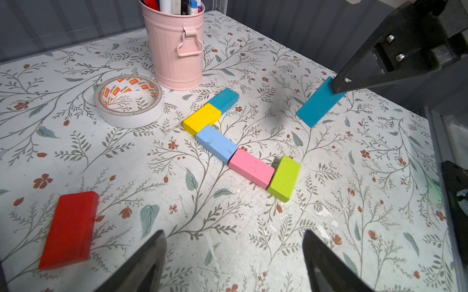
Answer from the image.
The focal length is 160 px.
Input: Tell me the end-effector-frame translation to the tape roll. Report lengths in inches.
Output: Left 6.9in, up 1.0in and forward 8.4in
Input: Is the pink bucket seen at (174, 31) on the left or right of the gripper as seen in the photo?
Output: Left
Input: Vertically, in the tool's frame, how far is it from the tool tip's line to the pink bucket? Report lengths in inches.
Output: Up 4.7in
